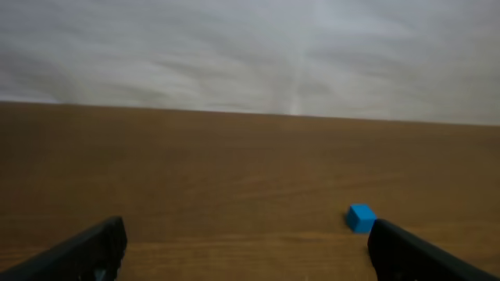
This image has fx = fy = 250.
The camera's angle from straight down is 61 deg.
